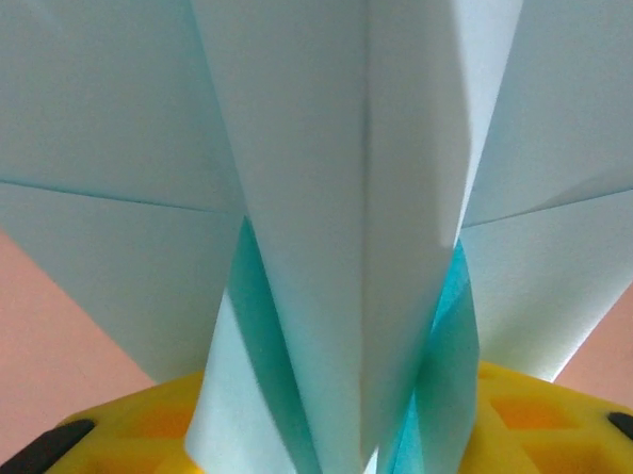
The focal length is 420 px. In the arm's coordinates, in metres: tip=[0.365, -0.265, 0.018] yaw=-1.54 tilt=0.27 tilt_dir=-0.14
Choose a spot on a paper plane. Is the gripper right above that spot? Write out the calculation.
Paper plane: at (341, 176)
Where the gripper would land: (348, 373)
Error right in the picture ≈ -0.002 m
Error up in the picture ≈ 0.045 m
Picture right, in the arm's axes = (cos(yaw), sin(yaw)) = (cos(-1.54), sin(-1.54)) = (0.031, -1.000)
Picture up, in the arm's axes = (-sin(yaw), cos(yaw)) = (1.000, 0.031)
Move = error right × picture right + error up × picture up = -0.002 × (0.031, -1.000) + 0.045 × (1.000, 0.031) = (0.045, 0.003) m
New position = tip + move = (0.365, -0.265) + (0.045, 0.003) = (0.410, -0.262) m
Length of the move = √(0.045² + 0.003²) = 0.045 m
Lined up (within 0.02 m)? 0.045 ≥ 0.02, so no
